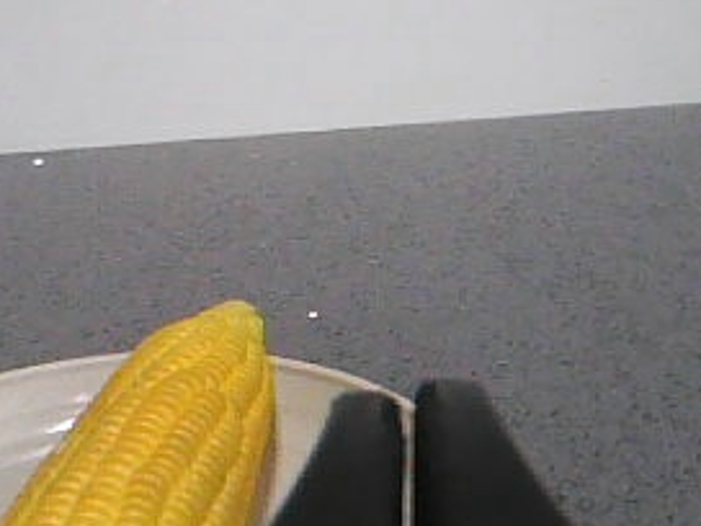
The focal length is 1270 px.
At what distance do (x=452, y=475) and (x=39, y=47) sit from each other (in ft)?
1.867

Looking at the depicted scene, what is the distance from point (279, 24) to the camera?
631 millimetres

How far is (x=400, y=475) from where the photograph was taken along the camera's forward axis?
104 millimetres

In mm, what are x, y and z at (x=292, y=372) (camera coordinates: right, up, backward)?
(-15, -29, -347)

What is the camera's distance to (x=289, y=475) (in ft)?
1.086

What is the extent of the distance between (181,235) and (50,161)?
0.108 meters

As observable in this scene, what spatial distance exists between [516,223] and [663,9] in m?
0.215

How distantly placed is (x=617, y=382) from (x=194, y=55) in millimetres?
340

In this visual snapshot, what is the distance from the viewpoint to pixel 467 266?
44.8 cm

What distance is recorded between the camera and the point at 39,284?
1.492 ft

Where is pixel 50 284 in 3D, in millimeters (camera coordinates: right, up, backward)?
(-105, -7, -454)

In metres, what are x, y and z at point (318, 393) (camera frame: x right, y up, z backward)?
(-0.008, -0.034, -0.344)

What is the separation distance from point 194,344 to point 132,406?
3.1 cm

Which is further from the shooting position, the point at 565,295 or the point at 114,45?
the point at 114,45

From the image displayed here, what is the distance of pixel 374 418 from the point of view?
11.1 centimetres

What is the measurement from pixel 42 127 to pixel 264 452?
1.207ft

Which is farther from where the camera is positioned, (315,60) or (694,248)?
(315,60)

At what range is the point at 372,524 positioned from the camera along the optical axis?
92 millimetres

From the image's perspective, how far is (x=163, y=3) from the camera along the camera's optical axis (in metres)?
0.624

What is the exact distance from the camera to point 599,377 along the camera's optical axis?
0.369 meters
